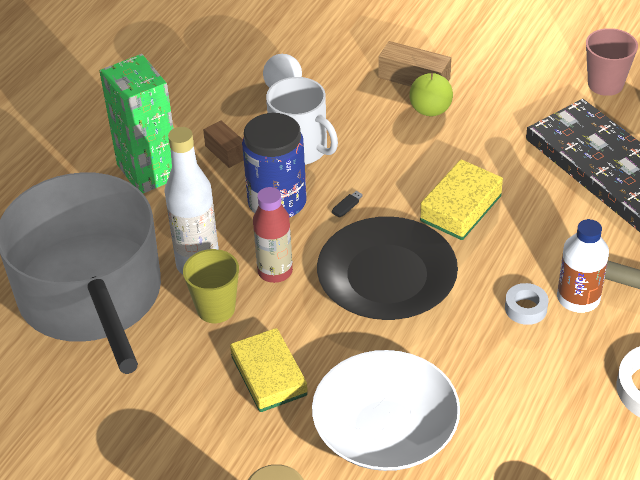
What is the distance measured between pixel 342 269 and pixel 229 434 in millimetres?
297

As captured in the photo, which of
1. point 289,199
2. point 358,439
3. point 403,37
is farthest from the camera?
point 403,37

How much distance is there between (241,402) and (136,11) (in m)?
0.834

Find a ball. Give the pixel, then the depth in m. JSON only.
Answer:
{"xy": [281, 68], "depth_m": 2.048}

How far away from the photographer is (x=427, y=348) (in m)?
1.734

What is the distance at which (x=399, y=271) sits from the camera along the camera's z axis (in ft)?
5.978

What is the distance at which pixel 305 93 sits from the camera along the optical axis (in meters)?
1.983

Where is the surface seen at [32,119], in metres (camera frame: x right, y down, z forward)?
(-0.437, -0.183, 2.066)

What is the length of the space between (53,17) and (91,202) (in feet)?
1.717

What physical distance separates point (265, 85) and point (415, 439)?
0.702 m

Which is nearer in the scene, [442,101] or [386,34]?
[442,101]

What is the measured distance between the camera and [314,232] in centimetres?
188.3

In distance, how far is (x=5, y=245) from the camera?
1.768 meters

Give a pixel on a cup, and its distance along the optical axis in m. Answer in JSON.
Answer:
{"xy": [609, 60], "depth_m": 2.003}

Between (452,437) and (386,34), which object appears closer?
(452,437)

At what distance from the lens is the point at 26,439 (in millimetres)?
1654

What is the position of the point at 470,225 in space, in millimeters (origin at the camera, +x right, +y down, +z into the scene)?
(206, -20, 1864)

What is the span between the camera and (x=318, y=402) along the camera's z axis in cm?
163.9

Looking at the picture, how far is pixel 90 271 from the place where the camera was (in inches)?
72.39
